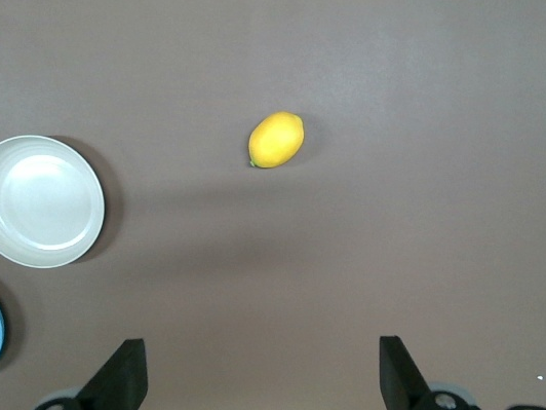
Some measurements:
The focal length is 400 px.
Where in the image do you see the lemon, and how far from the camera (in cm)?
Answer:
[276, 139], 51.9 centimetres
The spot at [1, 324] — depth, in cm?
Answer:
64.3 centimetres.
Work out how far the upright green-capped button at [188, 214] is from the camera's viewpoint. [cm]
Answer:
I can't find the upright green-capped button in this picture.
